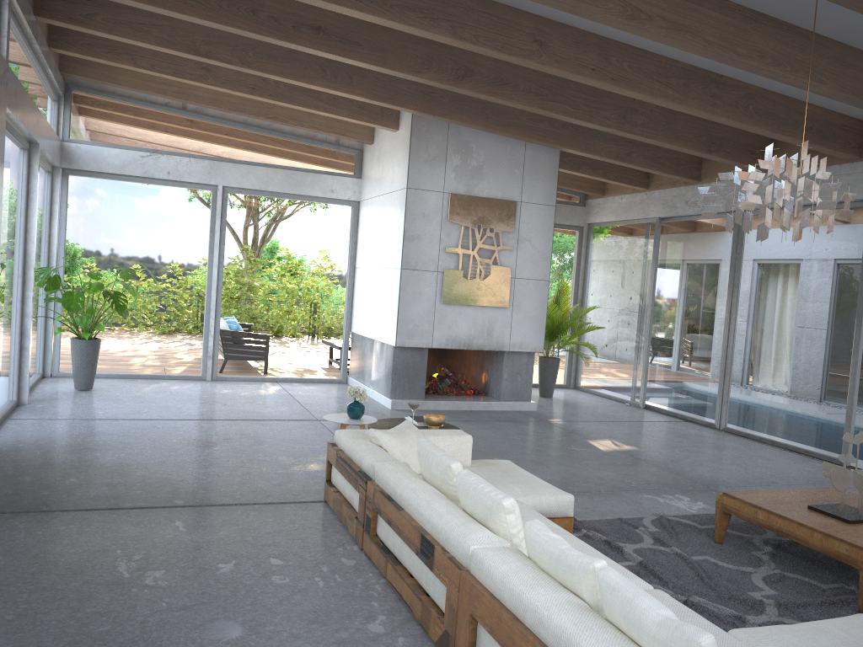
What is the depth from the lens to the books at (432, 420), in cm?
602.1
